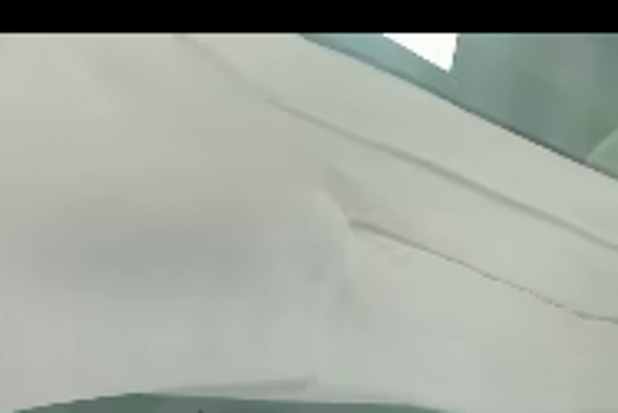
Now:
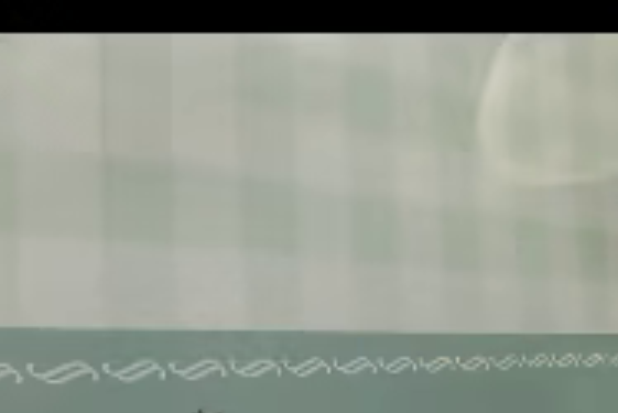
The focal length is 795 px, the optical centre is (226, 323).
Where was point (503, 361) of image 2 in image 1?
out of view
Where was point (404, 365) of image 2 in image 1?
out of view
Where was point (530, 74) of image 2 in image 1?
out of view
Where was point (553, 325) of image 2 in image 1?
out of view
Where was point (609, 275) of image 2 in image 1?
out of view
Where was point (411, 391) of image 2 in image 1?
out of view
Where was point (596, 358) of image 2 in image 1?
out of view
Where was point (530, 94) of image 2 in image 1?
out of view
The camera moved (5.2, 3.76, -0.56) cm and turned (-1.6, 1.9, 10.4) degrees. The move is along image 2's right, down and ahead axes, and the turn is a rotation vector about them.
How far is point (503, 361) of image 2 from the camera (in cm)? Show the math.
In image 1: out of view, so can't triangulate
Estimated depth ≈ 51.4 cm
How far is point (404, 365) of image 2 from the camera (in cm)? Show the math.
In image 1: out of view, so can't triangulate
Estimated depth ≈ 46.1 cm
